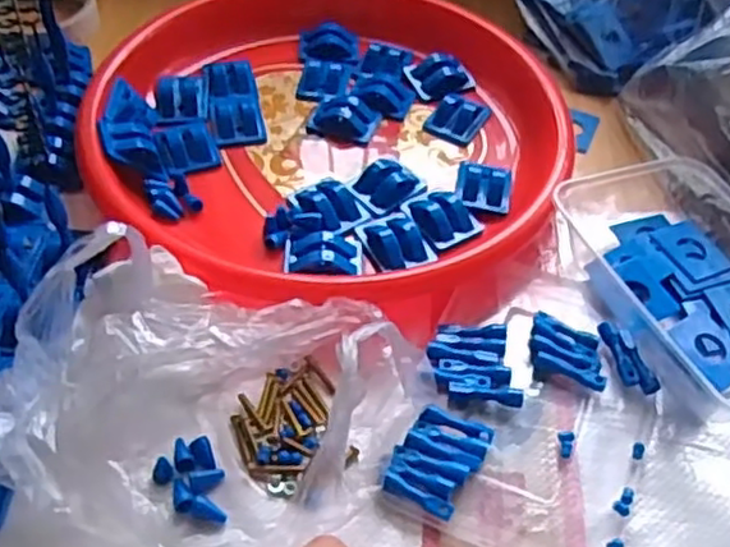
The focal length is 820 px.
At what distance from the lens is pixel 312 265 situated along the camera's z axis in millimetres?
460

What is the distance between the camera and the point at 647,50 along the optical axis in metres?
0.580

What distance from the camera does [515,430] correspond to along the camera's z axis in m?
0.410

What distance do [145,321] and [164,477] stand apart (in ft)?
0.236

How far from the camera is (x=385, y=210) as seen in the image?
501 mm

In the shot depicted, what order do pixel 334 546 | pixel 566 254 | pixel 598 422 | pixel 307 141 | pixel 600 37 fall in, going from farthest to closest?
pixel 600 37 > pixel 307 141 > pixel 566 254 > pixel 598 422 > pixel 334 546

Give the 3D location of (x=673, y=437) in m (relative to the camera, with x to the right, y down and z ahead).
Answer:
(0.154, 0.082, 0.411)

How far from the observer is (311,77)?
0.577 meters

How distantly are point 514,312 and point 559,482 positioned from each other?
102 millimetres

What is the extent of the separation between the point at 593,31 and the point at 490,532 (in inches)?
15.32

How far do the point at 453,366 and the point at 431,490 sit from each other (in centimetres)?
7.1

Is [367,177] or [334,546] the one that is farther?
[367,177]

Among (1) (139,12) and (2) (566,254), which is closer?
(2) (566,254)

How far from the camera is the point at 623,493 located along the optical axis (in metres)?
0.381

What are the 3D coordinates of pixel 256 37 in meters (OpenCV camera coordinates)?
(-0.080, -0.174, 0.606)

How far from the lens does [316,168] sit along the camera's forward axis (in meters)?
0.531

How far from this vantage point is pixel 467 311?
465 millimetres

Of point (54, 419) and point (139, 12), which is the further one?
point (139, 12)

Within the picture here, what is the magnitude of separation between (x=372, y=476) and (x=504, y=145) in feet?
0.873

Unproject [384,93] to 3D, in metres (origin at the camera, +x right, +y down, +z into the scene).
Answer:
(0.013, -0.124, 0.565)

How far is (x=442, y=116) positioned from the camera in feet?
1.846

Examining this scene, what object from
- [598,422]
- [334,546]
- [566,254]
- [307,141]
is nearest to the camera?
[334,546]

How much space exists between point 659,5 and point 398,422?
1.203 feet
